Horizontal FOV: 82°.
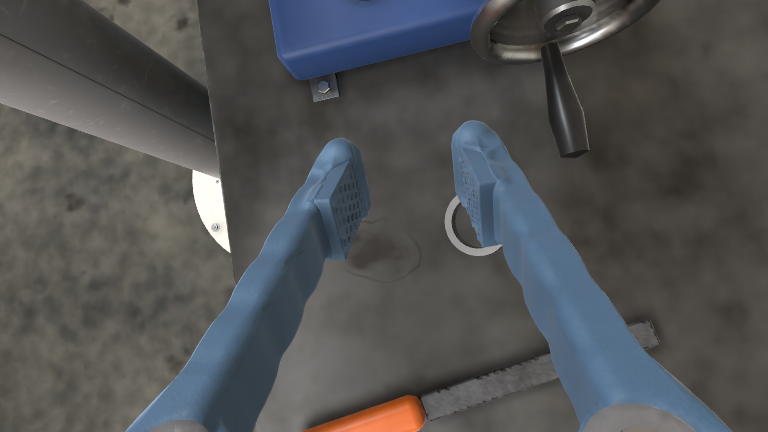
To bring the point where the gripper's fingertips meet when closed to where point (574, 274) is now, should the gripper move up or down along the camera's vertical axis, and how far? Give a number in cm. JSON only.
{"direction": "down", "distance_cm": 3.1}

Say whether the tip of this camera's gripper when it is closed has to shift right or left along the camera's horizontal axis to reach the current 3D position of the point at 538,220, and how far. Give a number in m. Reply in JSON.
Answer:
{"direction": "right", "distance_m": 0.030}

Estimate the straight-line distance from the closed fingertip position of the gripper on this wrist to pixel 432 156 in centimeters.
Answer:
20.1

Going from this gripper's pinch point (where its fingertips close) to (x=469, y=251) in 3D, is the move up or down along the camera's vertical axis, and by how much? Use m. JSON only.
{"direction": "down", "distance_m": 0.043}

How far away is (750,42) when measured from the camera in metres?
0.343

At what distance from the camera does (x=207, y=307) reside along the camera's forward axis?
1.297 meters

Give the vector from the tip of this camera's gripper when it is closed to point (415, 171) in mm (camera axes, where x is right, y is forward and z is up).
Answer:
(16, 197, 19)

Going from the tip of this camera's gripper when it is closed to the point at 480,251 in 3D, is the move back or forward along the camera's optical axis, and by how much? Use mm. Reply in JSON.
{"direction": "forward", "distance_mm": 126}

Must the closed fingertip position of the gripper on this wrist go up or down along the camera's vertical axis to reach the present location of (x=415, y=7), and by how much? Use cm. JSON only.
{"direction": "up", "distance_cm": 13.8}

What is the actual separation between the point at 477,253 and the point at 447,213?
34 mm

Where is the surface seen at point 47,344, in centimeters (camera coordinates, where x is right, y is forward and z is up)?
(-102.9, 136.2, -39.3)

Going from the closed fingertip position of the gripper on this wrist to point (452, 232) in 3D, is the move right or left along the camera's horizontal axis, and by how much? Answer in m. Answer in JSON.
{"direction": "right", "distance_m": 0.038}

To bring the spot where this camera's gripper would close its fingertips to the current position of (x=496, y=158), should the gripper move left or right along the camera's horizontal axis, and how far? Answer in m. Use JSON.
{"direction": "right", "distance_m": 0.028}

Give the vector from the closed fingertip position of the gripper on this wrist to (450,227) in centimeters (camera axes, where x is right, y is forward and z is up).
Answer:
(3.6, 13.5, -2.6)

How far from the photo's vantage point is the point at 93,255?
1368 mm

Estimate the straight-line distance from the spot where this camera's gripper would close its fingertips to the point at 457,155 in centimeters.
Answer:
2.2

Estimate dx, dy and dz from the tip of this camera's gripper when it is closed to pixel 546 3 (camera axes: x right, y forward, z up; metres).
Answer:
(0.081, 0.074, 0.101)

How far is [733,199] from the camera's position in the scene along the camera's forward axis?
1.098 feet
